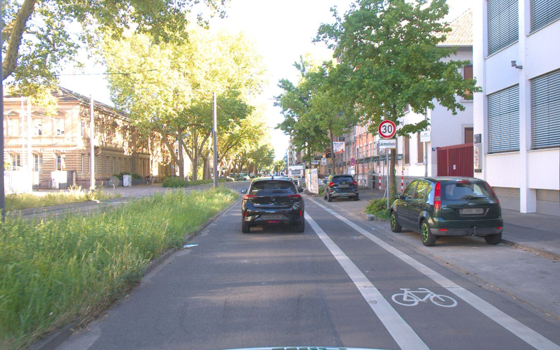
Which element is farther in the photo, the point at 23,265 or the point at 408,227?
the point at 408,227

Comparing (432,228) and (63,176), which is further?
(63,176)

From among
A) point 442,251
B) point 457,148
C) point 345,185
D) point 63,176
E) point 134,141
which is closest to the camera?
point 442,251

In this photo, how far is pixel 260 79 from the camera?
258ft

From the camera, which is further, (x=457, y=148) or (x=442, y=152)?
(x=442, y=152)

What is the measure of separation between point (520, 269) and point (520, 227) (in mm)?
5085

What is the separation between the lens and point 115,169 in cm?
7192

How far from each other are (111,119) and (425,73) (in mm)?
61415

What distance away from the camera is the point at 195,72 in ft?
206

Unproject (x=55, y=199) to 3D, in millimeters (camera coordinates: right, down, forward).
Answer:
(-12180, 1370, 25055)

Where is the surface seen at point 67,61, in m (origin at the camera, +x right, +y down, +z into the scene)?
(-12.22, -5.92, 26.51)

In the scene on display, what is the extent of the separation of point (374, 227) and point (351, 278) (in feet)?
23.9

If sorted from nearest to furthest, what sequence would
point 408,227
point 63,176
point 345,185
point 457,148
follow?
point 408,227 → point 457,148 → point 345,185 → point 63,176

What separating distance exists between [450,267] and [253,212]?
17.4 ft

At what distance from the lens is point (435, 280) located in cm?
688

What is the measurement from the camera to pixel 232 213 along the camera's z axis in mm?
18900

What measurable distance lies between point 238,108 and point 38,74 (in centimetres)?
4000

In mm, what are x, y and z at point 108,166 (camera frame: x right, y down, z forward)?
(-25923, -811, 69402)

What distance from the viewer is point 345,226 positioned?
14085 mm

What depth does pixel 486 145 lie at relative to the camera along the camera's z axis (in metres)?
19.1

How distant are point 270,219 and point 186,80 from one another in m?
53.5

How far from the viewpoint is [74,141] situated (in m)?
57.6

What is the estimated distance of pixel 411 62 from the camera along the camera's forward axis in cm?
1714
